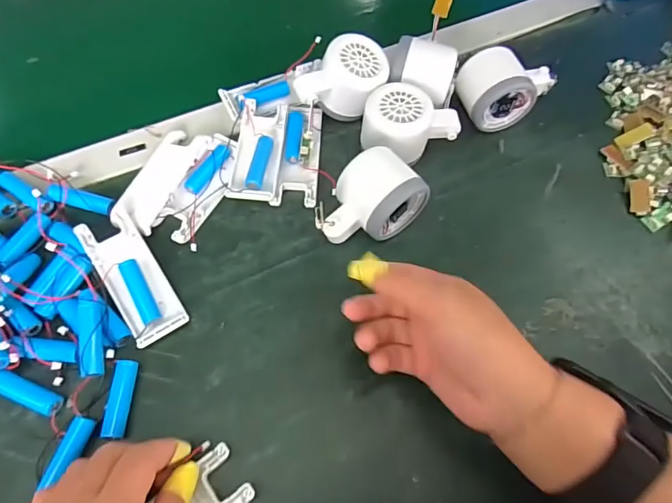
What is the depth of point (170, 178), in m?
0.380
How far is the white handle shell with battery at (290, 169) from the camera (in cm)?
40.5
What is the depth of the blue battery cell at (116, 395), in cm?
31.2
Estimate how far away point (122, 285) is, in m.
0.336
